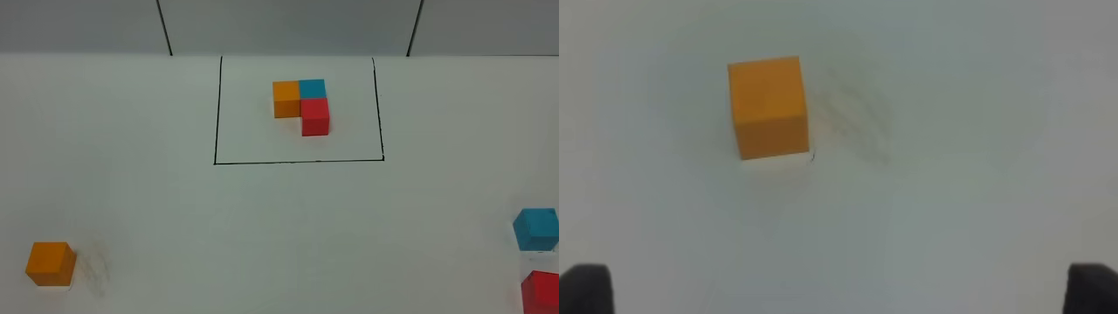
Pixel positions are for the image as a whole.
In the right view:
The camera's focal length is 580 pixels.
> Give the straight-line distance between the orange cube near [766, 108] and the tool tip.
My estimate: 0.180 meters.
